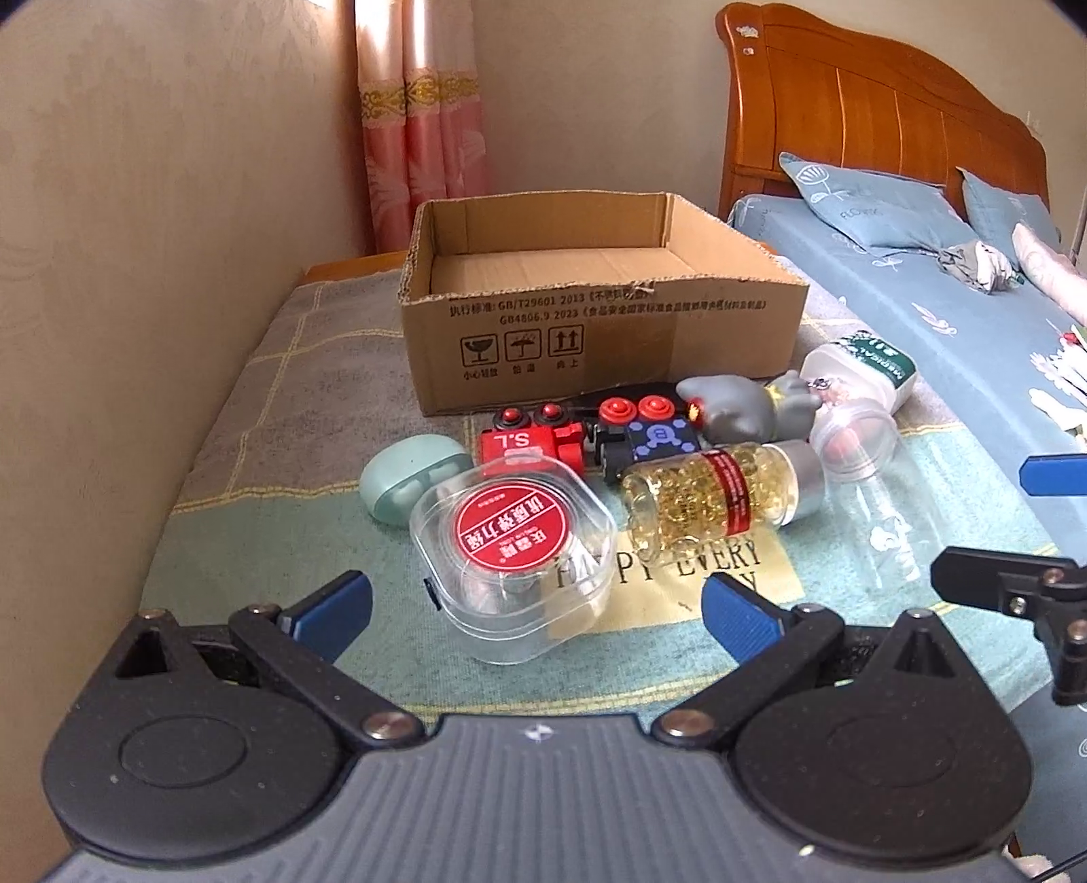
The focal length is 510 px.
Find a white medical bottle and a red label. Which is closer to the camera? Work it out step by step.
White medical bottle: pixel (863, 371), depth ≈ 26.8 cm
Red label: pixel (510, 544), depth ≈ 18.7 cm
Compare the depths: 18.7 < 26.8
Closer to the camera: red label
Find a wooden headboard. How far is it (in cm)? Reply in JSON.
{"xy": [884, 109], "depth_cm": 103.8}
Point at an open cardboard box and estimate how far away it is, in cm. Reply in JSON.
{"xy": [598, 327], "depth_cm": 27.8}
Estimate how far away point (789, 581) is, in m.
0.21
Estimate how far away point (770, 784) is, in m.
0.04
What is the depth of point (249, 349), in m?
0.38
